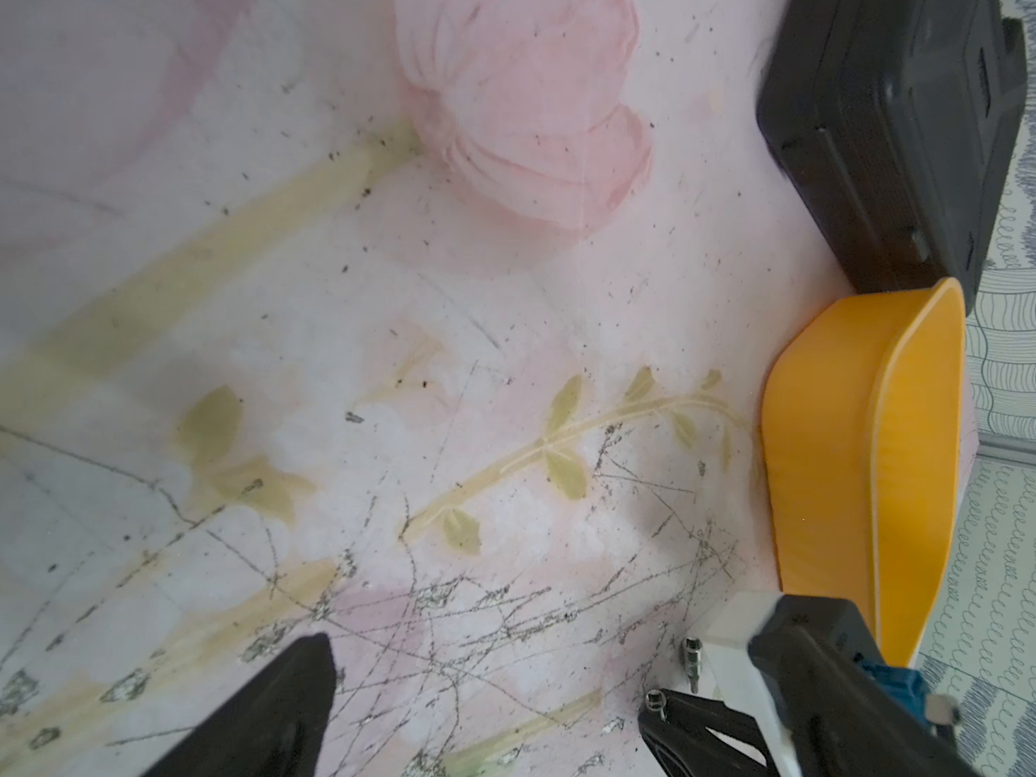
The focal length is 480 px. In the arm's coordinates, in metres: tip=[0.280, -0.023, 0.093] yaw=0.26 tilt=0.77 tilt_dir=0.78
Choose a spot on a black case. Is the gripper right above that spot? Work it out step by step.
Black case: pixel (892, 98)
Where the gripper would land: (405, 540)
Offset right in the image ≈ 0.192 m
Offset up in the image ≈ 0.154 m
Image right, in the arm's axes = (cos(yaw), sin(yaw)) = (cos(0.26), sin(0.26)) = (0.966, 0.257)
Image up, in the arm's axes = (-sin(yaw), cos(yaw)) = (-0.257, 0.966)
Move = offset right · image right + offset up · image up = 0.192 · (0.966, 0.257) + 0.154 · (-0.257, 0.966) = (0.146, 0.198) m
Target = tip + move = (0.280, -0.023) + (0.146, 0.198) = (0.426, 0.175) m
Length of the move = √(0.146² + 0.198²) = 0.246 m
Lined up (within 0.02 m)? 0.246 ≥ 0.02, so no
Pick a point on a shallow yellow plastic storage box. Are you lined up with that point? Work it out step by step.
Shallow yellow plastic storage box: pixel (864, 383)
Where the gripper would land: (405, 540)
Offset right in the image ≈ 0.209 m
Offset up in the image ≈ 0.038 m
Image right, in the arm's axes = (cos(yaw), sin(yaw)) = (cos(0.26), sin(0.26)) = (0.966, 0.257)
Image up, in the arm's axes = (-sin(yaw), cos(yaw)) = (-0.257, 0.966)
Move = offset right · image right + offset up · image up = 0.209 · (0.966, 0.257) + 0.038 · (-0.257, 0.966) = (0.192, 0.090) m
Target = tip + move = (0.280, -0.023) + (0.192, 0.090) = (0.472, 0.067) m
Length of the move = √(0.192² + 0.090²) = 0.212 m
Lined up (within 0.02 m)? 0.212 ≥ 0.02, so no
